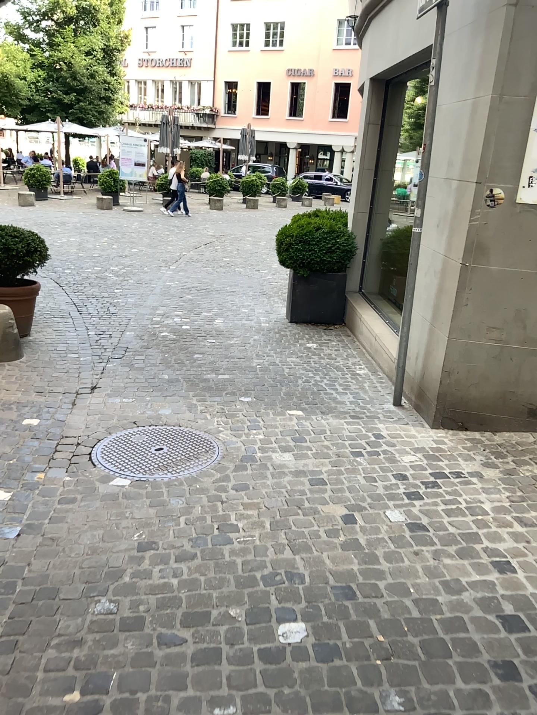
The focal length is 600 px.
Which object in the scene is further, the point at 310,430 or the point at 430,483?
the point at 310,430

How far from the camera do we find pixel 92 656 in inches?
74.5

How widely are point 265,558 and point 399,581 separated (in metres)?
0.53

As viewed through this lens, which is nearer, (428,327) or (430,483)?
(430,483)

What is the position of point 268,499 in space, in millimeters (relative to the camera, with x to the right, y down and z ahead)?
(5, 722, 2869)

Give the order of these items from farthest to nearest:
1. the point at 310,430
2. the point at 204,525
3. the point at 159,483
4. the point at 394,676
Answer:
the point at 310,430
the point at 159,483
the point at 204,525
the point at 394,676

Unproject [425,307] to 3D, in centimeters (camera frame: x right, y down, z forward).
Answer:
(104, -28, 395)

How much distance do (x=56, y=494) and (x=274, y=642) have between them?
138cm

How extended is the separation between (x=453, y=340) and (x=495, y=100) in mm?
1393

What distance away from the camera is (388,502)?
286cm

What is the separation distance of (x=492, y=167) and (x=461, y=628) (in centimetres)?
248

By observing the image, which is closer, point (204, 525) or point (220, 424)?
point (204, 525)

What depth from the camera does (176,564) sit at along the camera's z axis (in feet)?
7.73

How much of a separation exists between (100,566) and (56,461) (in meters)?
1.00

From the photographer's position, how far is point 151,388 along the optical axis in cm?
433

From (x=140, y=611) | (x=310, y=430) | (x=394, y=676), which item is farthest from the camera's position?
(x=310, y=430)

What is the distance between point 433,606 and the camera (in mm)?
2156

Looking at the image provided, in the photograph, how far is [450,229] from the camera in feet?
12.2

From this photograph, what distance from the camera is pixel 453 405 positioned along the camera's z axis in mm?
3850

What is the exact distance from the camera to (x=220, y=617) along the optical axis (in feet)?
6.80

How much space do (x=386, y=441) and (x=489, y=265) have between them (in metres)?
1.22

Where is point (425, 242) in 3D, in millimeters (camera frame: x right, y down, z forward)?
(1054, -714, 3996)

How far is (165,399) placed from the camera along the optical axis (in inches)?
163
